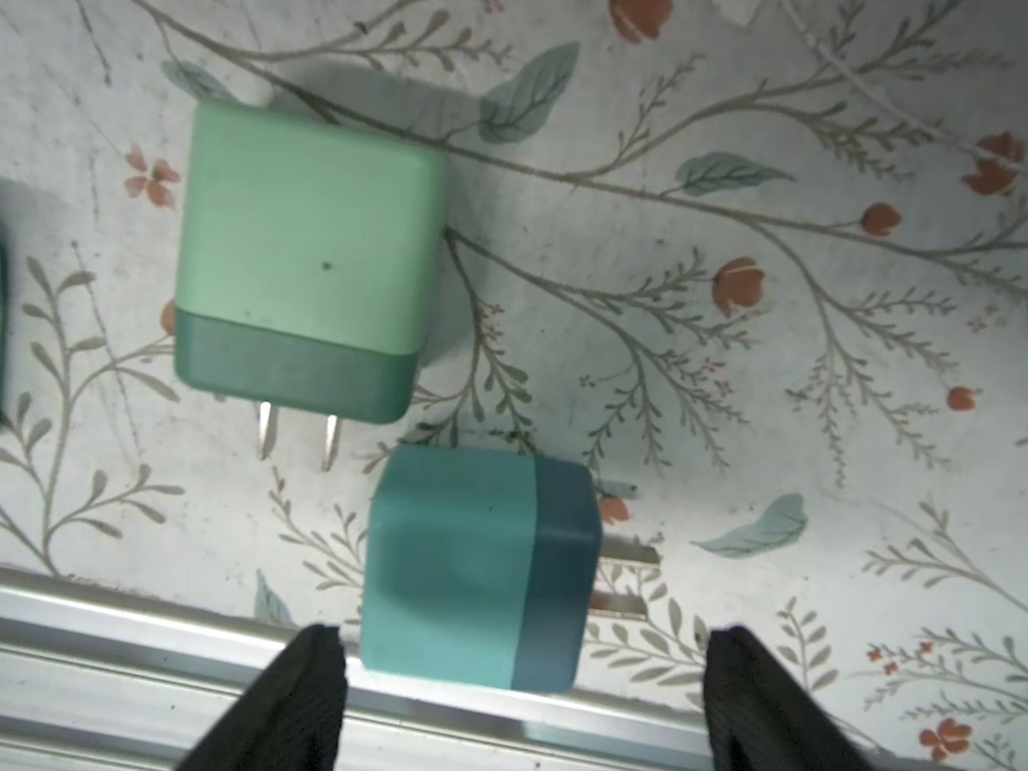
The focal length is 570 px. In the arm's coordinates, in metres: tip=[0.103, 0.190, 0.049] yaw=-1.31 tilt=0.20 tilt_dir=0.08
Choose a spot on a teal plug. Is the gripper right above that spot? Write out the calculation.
Teal plug: pixel (485, 525)
Where the gripper would land: (539, 585)
Error right in the image ≈ -0.010 m
Error up in the image ≈ 0.012 m
Image right, in the arm's axes = (cos(yaw), sin(yaw)) = (cos(-1.31), sin(-1.31)) = (0.258, -0.966)
Image up, in the arm's axes = (-sin(yaw), cos(yaw)) = (0.966, 0.258)
Move = error right * image right + error up * image up = -0.010 * (0.258, -0.966) + 0.012 * (0.966, 0.258) = (0.009, 0.013) m
Target = tip + move = (0.103, 0.190) + (0.009, 0.013) = (0.112, 0.203) m
Distance to move = sqrt(0.009^2 + 0.013^2) = 0.016 m
Lined up (within 0.02 m)? 0.016 < 0.02, so yes
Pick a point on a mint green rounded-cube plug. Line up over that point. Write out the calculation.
Mint green rounded-cube plug: pixel (310, 202)
Where the gripper would land: (539, 585)
Error right in the image ≈ -0.037 m
Error up in the image ≈ 0.069 m
Image right, in the arm's axes = (cos(yaw), sin(yaw)) = (cos(-1.31), sin(-1.31)) = (0.258, -0.966)
Image up, in the arm's axes = (-sin(yaw), cos(yaw)) = (0.966, 0.258)
Move = error right * image right + error up * image up = -0.037 * (0.258, -0.966) + 0.069 * (0.966, 0.258) = (0.057, 0.054) m
Target = tip + move = (0.103, 0.190) + (0.057, 0.054) = (0.160, 0.244) m
Distance to move = sqrt(0.057^2 + 0.054^2) = 0.079 m
Lined up before the move (within 0.02 m)? 0.079 >= 0.02, so no
